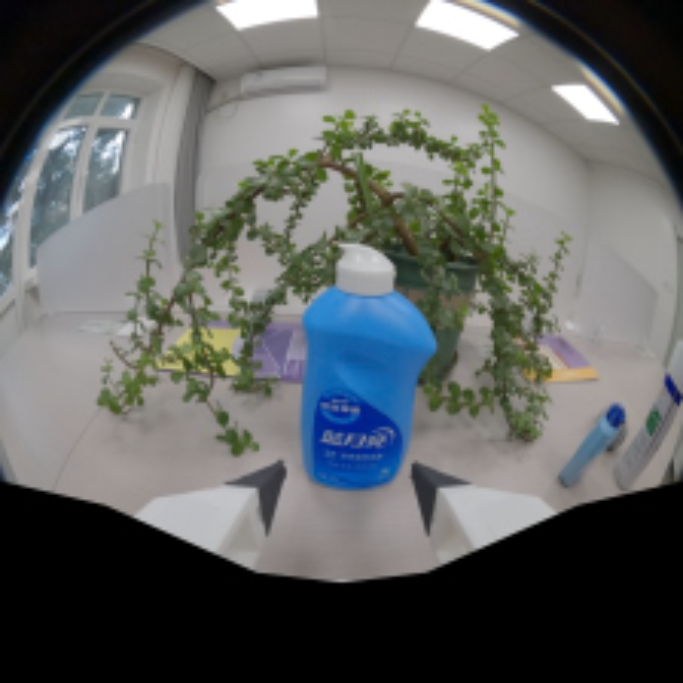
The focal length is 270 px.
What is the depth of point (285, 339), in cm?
43.9
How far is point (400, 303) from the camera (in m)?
0.14
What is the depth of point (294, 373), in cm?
35.4
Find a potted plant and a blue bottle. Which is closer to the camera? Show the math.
Potted plant: at (434, 266), depth ≈ 20.8 cm
Blue bottle: at (367, 346), depth ≈ 14.0 cm
Compare the depths: 14.0 < 20.8
Closer to the camera: blue bottle
